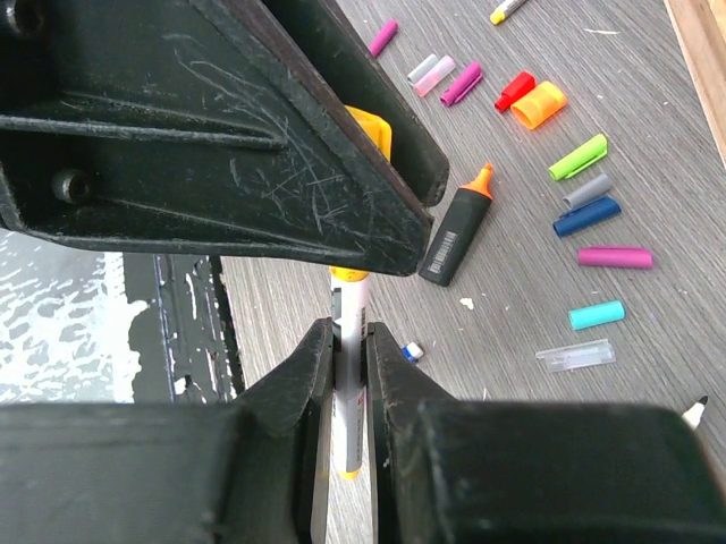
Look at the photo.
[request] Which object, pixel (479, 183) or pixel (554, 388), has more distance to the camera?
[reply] pixel (479, 183)
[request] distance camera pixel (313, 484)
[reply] 6.7 cm
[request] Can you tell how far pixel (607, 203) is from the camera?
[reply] 29.3 cm
